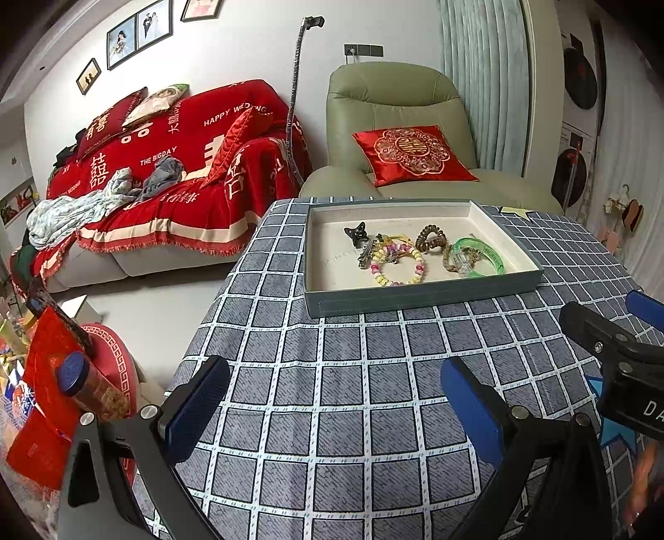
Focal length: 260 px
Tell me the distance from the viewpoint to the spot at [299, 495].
129mm

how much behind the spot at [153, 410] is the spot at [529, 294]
195mm

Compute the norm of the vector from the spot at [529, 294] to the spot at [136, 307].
1584mm

